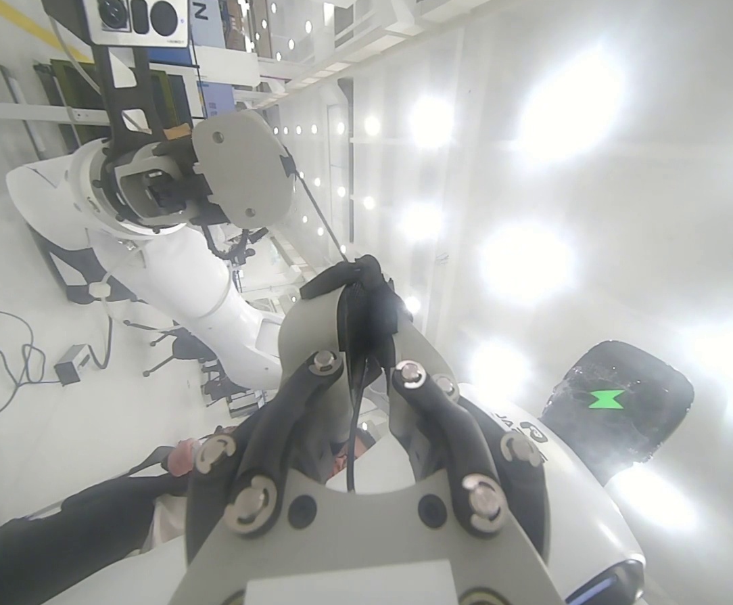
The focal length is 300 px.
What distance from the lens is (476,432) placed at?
7.6 centimetres

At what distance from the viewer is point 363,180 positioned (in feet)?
19.776

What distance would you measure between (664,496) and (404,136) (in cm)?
596.0

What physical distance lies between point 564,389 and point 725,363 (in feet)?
13.325

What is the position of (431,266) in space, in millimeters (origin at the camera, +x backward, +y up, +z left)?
(-5384, 666, -1179)

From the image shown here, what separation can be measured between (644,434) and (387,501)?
1.854 ft

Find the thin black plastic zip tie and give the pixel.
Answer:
(322, 214)

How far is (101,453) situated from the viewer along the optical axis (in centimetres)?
188.6

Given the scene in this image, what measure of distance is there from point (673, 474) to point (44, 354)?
17.737ft

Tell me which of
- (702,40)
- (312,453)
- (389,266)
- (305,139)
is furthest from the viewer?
(305,139)

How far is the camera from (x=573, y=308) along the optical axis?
3.832 meters

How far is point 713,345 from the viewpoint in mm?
2953

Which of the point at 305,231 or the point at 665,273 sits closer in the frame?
the point at 665,273

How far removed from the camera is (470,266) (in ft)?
15.976

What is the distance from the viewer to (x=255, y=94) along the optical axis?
6.243m

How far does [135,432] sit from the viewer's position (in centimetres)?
238.2

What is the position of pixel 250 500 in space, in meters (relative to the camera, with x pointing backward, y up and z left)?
(-0.062, -0.040, 0.023)

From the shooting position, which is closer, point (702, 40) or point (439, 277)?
point (702, 40)
